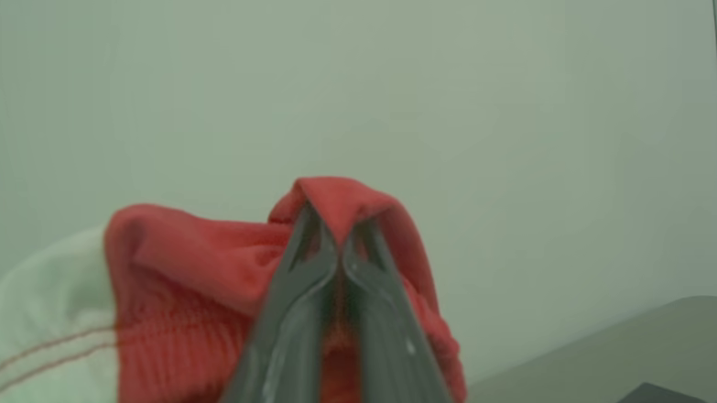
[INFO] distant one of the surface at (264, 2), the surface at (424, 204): the surface at (424, 204)
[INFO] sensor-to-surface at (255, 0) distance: 57 cm
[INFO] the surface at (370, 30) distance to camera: 66 cm
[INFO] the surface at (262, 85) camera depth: 59 cm
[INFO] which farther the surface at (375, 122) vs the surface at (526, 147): the surface at (526, 147)
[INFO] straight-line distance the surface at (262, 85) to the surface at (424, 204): 32 cm
